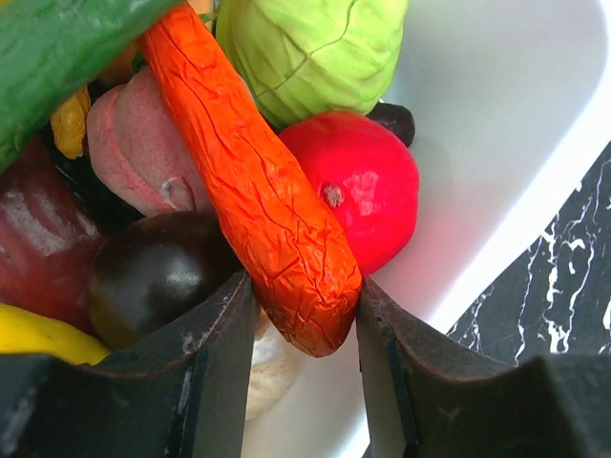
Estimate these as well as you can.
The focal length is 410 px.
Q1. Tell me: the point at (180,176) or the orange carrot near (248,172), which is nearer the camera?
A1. The orange carrot near (248,172) is in front.

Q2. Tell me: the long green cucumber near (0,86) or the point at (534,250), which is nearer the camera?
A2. The long green cucumber near (0,86) is in front.

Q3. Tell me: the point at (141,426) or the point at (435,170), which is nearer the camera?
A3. The point at (141,426) is in front.

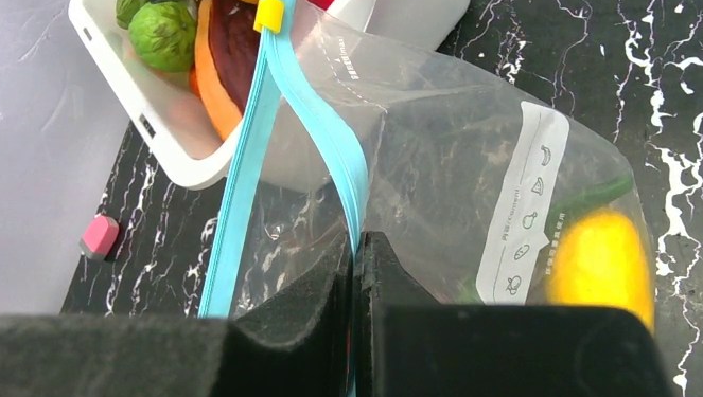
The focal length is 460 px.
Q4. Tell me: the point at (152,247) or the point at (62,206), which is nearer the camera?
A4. The point at (152,247) is in front.

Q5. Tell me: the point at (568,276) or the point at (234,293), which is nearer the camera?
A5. The point at (234,293) is in front.

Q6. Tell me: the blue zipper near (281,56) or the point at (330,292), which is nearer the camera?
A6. The point at (330,292) is in front.

